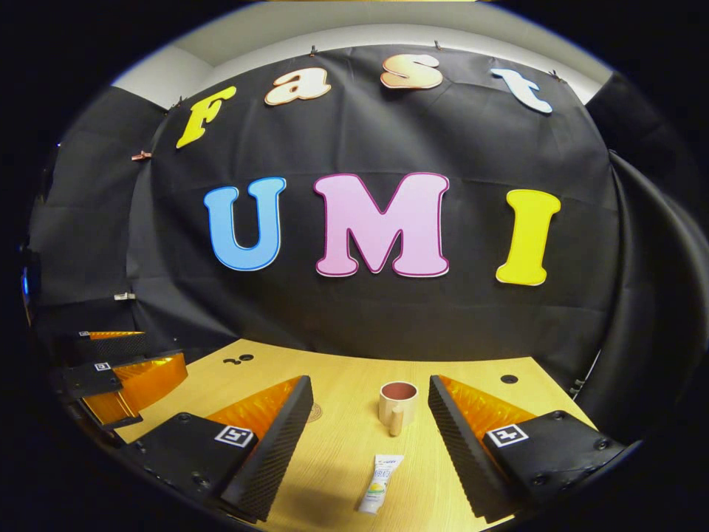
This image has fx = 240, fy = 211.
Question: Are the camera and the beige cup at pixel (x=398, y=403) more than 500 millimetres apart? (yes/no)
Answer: no

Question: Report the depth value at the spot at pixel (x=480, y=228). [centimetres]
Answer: About 55.9 centimetres.

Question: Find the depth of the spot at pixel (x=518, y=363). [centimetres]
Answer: The camera is 57.1 centimetres from the spot at pixel (x=518, y=363).

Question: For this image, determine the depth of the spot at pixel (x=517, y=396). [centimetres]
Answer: Roughly 40.9 centimetres.

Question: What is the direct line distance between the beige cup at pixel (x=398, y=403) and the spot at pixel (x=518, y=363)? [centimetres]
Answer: Around 50.0 centimetres, point to point.

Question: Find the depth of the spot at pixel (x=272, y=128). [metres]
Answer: The depth is 0.622 metres.

